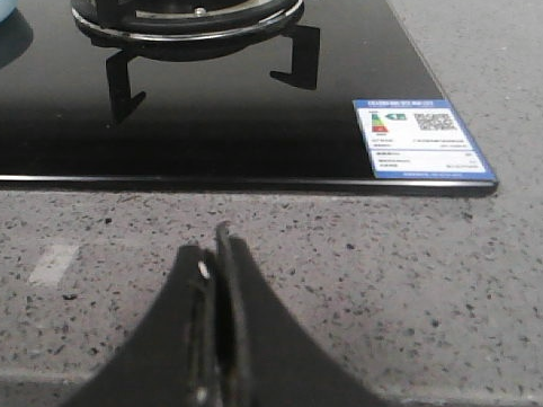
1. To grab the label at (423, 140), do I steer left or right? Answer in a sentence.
The lateral correction needed for the label at (423, 140) is to the right.
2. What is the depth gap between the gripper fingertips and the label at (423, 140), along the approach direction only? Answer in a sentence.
Only counting the approach direction, the label at (423, 140) is forward of the fingertip plane by 5.2 inches.
